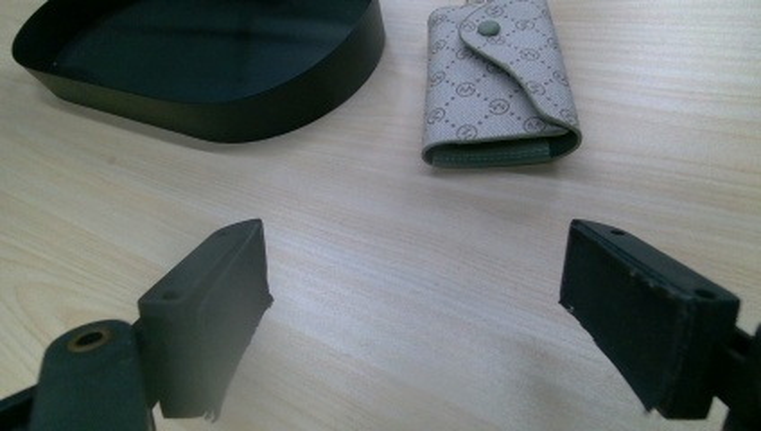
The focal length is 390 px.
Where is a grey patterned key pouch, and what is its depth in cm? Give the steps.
Pixel: (499, 110)
Edge pixels: (429, 83), (568, 83)
Apparent size = 568 - 429 = 139 px
True size ≈ 6.0 cm
Distance = focal length * true size / apparent size = 390 * 6.0 / 139 = 16.8 cm
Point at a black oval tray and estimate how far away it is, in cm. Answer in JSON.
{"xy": [225, 70], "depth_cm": 25.7}
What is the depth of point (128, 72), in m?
0.28
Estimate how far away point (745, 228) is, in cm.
13.8
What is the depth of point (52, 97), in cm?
28.9
